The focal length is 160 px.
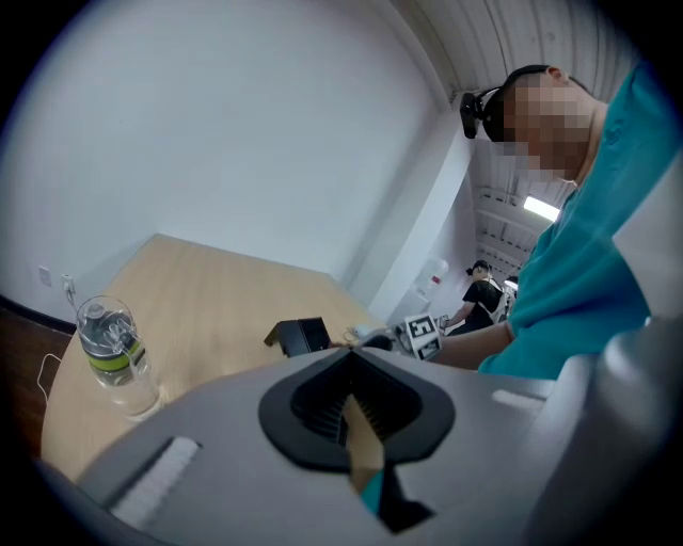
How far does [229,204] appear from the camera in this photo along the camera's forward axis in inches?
23.60

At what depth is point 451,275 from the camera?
3310mm

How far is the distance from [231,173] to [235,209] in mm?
161

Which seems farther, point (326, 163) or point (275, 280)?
point (326, 163)

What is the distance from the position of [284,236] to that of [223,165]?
44.5 centimetres

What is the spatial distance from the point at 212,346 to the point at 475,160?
3175 millimetres

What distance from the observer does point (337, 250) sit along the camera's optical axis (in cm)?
109.5

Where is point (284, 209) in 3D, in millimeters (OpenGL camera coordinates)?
(-298, 313, -761)

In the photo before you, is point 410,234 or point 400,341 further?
point 410,234

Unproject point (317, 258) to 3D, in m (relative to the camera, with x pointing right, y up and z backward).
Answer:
(-0.166, 0.082, -1.025)

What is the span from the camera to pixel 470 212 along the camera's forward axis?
2507mm

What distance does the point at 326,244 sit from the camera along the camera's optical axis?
1.017m

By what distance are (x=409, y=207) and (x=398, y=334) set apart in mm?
1083

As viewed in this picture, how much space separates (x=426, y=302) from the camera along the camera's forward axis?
1.598 m

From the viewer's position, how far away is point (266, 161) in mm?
604

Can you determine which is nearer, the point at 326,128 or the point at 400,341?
the point at 400,341

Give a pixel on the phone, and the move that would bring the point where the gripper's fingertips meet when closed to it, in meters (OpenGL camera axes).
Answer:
(314, 334), offset (-0.071, -0.085, -0.227)

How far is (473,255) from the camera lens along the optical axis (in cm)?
388.2

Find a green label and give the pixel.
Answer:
(111, 364)
